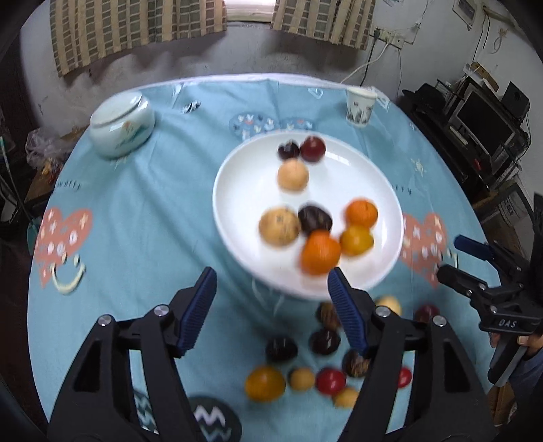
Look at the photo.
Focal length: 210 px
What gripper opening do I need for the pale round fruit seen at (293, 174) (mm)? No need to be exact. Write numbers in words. Forty-one millimetres
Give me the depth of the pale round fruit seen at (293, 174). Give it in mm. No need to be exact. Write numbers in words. Two hundred sixty-five millimetres
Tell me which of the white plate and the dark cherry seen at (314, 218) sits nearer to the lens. The dark cherry
